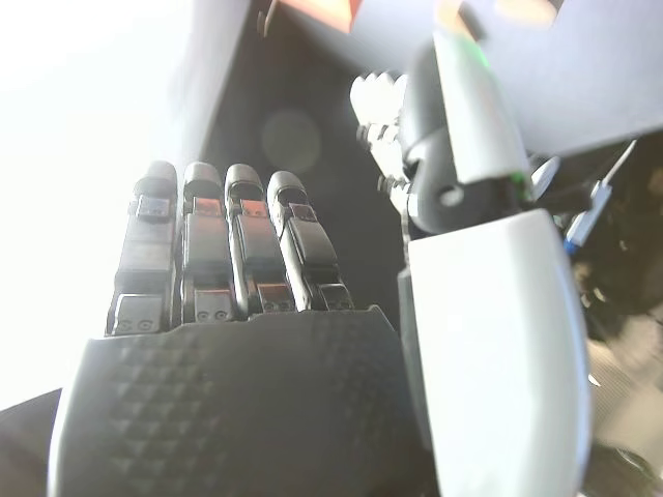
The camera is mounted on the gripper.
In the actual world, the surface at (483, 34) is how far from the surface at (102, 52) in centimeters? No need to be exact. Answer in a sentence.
The straight-line distance between the surface at (483, 34) and the surface at (102, 52) is 43 cm.
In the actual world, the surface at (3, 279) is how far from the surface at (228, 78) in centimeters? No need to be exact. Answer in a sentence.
The straight-line distance between the surface at (3, 279) and the surface at (228, 78) is 41 cm.
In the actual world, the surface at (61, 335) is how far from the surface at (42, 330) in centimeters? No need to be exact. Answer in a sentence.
The straight-line distance between the surface at (61, 335) and the surface at (42, 330) is 2 cm.
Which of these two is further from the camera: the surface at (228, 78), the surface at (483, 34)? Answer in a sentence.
Between the surface at (228, 78) and the surface at (483, 34), the object deeper in the scene is the surface at (228, 78).
